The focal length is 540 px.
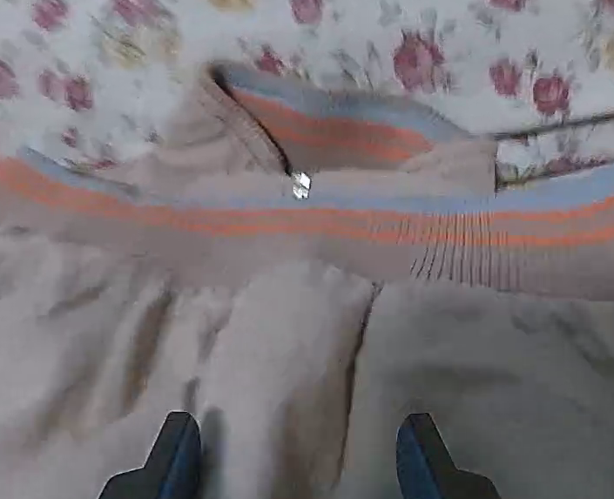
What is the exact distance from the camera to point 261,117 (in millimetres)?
255

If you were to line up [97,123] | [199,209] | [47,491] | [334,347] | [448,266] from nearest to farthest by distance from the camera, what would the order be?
1. [47,491]
2. [334,347]
3. [448,266]
4. [199,209]
5. [97,123]

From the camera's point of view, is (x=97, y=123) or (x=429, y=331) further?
(x=97, y=123)

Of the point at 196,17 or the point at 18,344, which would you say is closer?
the point at 18,344

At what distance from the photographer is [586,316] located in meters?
0.144

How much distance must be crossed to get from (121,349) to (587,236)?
157 millimetres

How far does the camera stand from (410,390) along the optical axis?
0.132 metres

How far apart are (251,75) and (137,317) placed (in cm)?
14.9

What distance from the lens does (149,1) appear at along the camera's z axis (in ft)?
0.875

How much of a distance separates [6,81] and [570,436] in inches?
14.05

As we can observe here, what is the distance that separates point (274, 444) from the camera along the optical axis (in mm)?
115

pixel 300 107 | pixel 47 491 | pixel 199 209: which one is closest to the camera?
pixel 47 491

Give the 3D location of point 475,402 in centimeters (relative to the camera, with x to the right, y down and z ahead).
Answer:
(4.3, 3.8, 12.8)

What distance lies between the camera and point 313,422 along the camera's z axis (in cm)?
12.3

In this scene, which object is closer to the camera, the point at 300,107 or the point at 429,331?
the point at 429,331

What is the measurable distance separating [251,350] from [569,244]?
11.1cm

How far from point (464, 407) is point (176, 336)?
8.6 cm

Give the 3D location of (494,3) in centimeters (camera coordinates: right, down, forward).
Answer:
(9.1, -12.1, 23.1)

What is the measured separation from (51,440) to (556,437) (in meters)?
0.130

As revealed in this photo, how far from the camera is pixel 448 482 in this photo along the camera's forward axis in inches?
3.47

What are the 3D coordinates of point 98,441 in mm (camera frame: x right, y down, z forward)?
(-54, 49, 125)

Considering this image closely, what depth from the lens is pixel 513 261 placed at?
167 millimetres

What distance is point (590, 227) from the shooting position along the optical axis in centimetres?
16.9
